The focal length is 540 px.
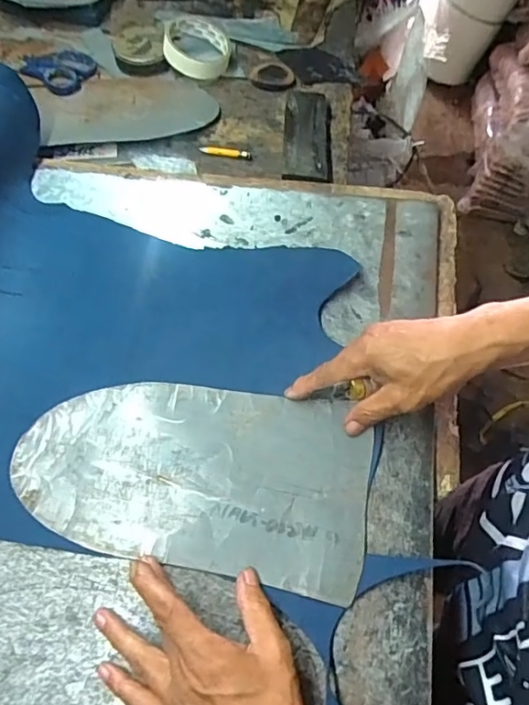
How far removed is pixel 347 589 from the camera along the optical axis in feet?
1.322

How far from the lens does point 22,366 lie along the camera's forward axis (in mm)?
485

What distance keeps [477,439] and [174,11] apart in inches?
46.76

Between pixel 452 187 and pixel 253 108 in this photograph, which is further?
pixel 452 187

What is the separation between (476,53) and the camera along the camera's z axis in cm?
198.9

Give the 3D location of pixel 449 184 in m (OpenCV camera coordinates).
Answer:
(0.619, -0.561, 1.813)

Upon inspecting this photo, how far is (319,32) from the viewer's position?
2.591 ft

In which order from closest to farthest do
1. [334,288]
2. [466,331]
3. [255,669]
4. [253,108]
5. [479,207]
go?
[255,669] < [466,331] < [334,288] < [253,108] < [479,207]

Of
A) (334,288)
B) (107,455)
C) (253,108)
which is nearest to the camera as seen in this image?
(107,455)

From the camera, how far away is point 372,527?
0.427 m

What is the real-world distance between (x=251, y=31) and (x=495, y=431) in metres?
1.122

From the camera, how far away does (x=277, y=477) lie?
1.452 ft

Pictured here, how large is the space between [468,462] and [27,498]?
1228mm

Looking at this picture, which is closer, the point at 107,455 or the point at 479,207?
the point at 107,455

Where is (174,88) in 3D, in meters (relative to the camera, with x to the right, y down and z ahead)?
(-0.116, -0.340, 0.699)

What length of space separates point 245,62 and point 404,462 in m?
0.568

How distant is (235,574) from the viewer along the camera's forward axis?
41.0cm

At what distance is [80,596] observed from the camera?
0.404 meters

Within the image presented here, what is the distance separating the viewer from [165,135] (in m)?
0.646

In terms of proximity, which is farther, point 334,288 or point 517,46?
point 517,46

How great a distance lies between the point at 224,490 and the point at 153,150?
0.417m

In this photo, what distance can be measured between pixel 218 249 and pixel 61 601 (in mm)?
338

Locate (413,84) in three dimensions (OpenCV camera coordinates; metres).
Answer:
(0.280, -0.503, 1.020)
